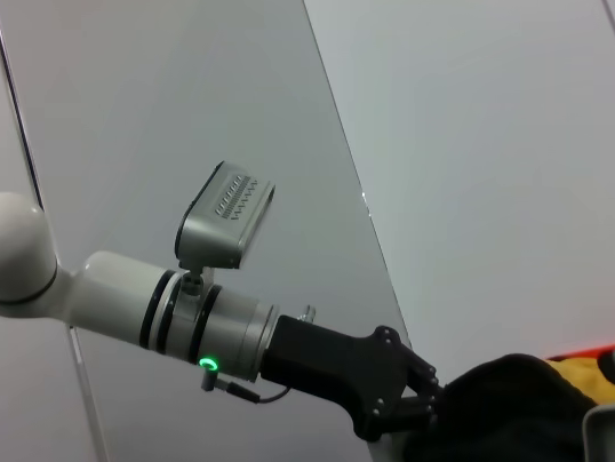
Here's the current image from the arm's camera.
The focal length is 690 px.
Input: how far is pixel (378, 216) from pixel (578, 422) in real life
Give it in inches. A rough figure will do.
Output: 21 inches
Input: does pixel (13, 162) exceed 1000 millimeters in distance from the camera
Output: Nope
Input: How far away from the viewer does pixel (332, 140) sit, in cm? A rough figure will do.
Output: 93 centimeters
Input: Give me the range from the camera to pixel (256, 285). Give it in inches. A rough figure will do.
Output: 33 inches
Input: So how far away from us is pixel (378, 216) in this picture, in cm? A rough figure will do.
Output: 90 centimeters
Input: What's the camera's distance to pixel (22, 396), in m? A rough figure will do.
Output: 0.71 meters
